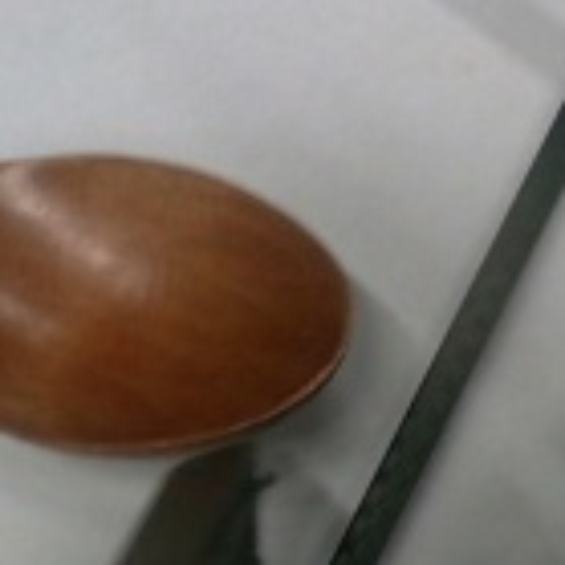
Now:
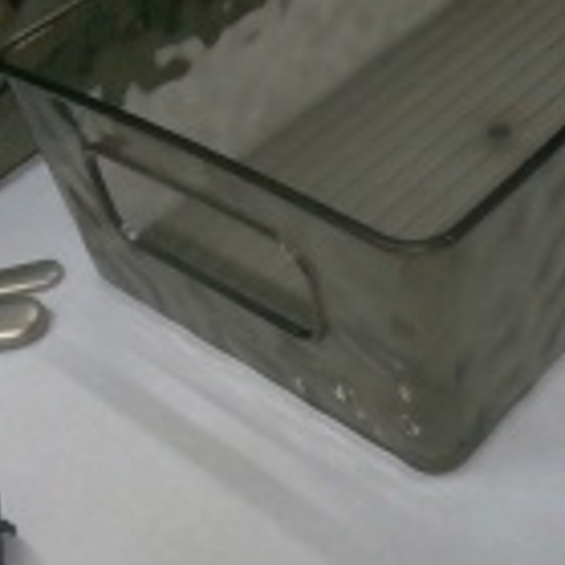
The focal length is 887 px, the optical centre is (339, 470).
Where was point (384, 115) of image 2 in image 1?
out of view
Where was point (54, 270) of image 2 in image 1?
out of view
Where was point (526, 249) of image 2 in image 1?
out of view
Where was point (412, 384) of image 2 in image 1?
out of view
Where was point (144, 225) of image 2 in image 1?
out of view
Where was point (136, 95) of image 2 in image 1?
out of view
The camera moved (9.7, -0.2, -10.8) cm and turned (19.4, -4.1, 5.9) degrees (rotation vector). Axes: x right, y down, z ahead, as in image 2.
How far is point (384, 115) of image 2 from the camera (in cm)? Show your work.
Match in image 1: out of view, so can't triangulate
Depth ≈ 32.3 cm
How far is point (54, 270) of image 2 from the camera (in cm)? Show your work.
Match in image 1: out of view, so can't triangulate
Depth ≈ 29.4 cm
